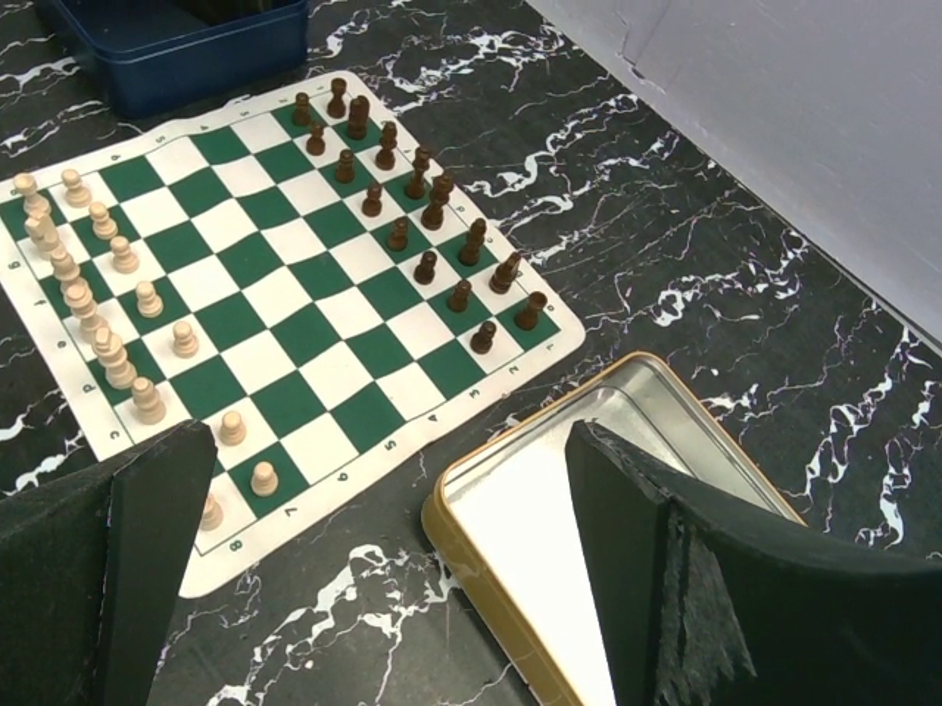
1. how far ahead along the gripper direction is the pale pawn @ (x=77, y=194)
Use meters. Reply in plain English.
The gripper's remaining advance to be level with the pale pawn @ (x=77, y=194) is 0.305 m.
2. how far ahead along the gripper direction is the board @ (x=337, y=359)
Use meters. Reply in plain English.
The gripper's remaining advance to be level with the board @ (x=337, y=359) is 0.199 m.
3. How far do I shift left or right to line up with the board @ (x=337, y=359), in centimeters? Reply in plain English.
The left/right gap between the gripper fingers and the board @ (x=337, y=359) measures 4.5 cm left.
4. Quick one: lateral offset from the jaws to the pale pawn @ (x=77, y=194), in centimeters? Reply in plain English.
The horizontal offset in the image from the tool tip to the pale pawn @ (x=77, y=194) is 23.5 cm left.
